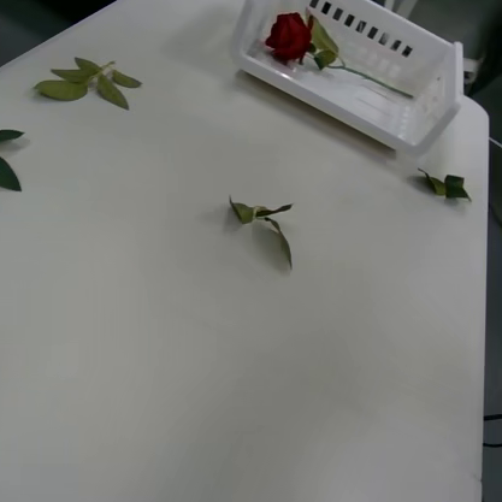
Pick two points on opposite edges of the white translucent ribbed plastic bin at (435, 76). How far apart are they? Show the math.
Physical size ≈ 36.6 cm
Edge pixels: (246, 0), (456, 113)
Apparent size = sqrt((456 - 246)^2 + (113 - 0)^2) = 238 px
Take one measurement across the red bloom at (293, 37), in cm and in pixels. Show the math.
Physical size ≈ 6.8 cm
Edge pixels: (272, 28), (308, 45)
Apparent size = sqrt((308 - 272)^2 + (45 - 28)^2) = 40 px
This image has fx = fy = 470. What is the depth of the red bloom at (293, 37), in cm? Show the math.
Distance from the camera = focal length * physical size / apparent size = 470 * 6.8 / 40 = 79.9 cm
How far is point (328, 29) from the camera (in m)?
0.905
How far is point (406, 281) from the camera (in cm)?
62.1
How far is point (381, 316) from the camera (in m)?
0.571
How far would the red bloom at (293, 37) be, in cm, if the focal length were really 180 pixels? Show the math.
Distance from the camera = focal length * physical size / apparent size = 180 * 6.8 / 40 = 30.6 cm
